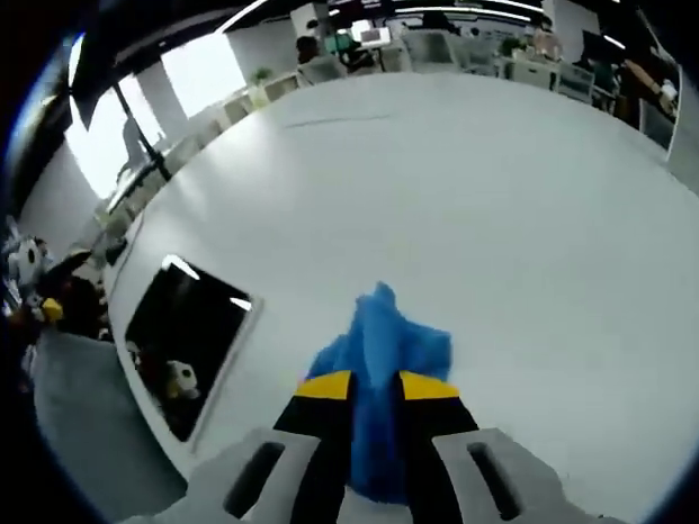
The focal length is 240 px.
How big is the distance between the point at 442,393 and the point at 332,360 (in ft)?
0.202

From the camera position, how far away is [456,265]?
0.535 feet

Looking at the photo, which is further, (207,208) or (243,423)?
(207,208)

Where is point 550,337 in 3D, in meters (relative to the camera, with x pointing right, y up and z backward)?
(0.133, -0.050, -0.109)

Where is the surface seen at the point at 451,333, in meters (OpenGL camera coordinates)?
(0.064, -0.045, -0.135)

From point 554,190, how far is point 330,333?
0.272 metres

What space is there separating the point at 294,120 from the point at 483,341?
0.601 metres

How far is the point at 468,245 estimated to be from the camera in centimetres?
17.1

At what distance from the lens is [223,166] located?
17.64 inches

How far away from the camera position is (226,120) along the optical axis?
3344mm

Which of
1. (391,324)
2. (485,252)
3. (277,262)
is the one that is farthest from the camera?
(277,262)

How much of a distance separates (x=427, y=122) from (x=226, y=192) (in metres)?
0.351

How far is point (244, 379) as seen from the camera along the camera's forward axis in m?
0.150

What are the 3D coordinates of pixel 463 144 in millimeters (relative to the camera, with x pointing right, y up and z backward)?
(150, 159, -264)

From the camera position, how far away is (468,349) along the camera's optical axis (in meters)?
0.126

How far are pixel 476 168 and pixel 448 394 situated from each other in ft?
0.797

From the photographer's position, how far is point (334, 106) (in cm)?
50.6

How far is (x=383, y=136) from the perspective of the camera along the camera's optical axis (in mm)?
320

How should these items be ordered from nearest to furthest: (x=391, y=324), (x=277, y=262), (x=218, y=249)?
(x=391, y=324) < (x=277, y=262) < (x=218, y=249)

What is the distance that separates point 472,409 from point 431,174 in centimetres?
22.4

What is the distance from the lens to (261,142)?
469mm

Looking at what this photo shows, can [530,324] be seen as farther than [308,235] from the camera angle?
No
